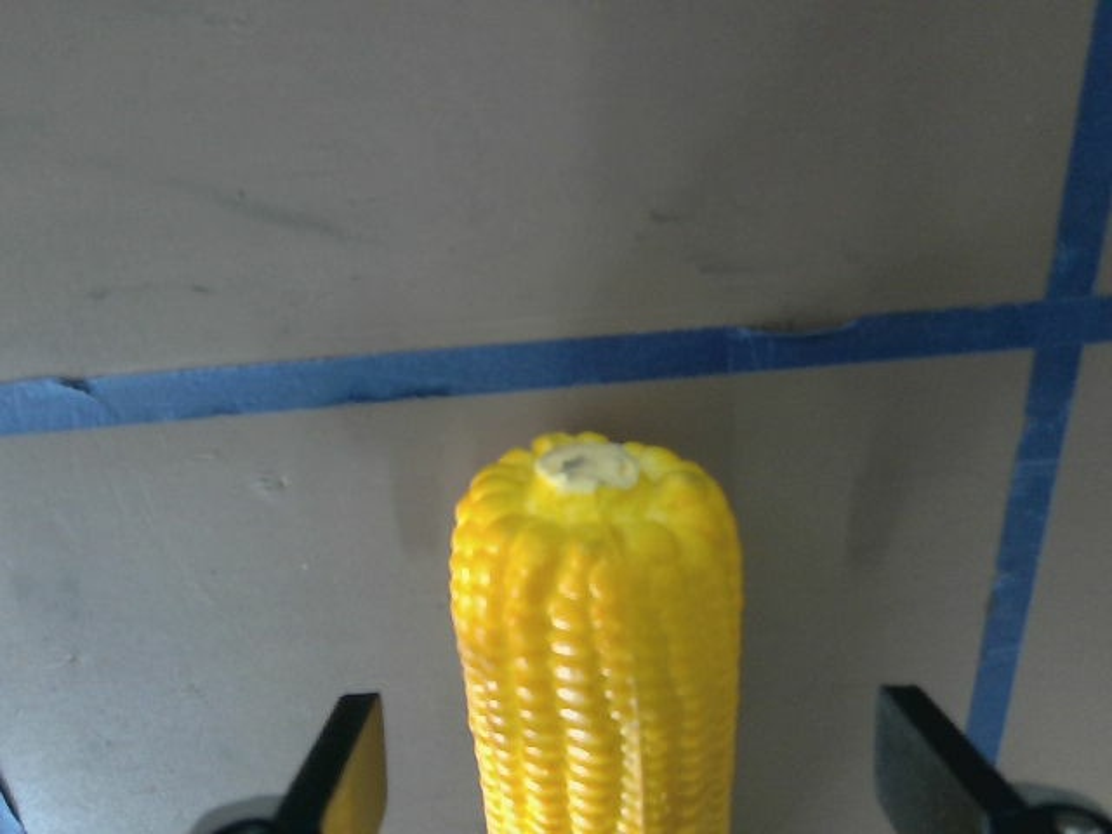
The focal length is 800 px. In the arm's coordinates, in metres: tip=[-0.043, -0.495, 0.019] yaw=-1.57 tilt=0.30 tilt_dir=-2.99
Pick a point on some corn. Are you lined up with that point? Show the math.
Corn: pixel (596, 551)
Where the gripper would land: (622, 708)
Error right in the image ≈ -0.007 m
Error up in the image ≈ 0.048 m
Image right, in the arm's axes = (cos(yaw), sin(yaw)) = (cos(-1.57), sin(-1.57)) = (0.001, -1.000)
Image up, in the arm's axes = (-sin(yaw), cos(yaw)) = (1.000, 0.001)
Move = error right · image right + error up · image up = -0.007 · (0.001, -1.000) + 0.048 · (1.000, 0.001) = (0.048, 0.007) m
Goal = tip + move = (-0.043, -0.495) + (0.048, 0.007) = (0.005, -0.488) m
Distance to move = √(0.048² + 0.007²) = 0.049 m
Lined up (within 0.02 m)? 0.049 ≥ 0.02, so no
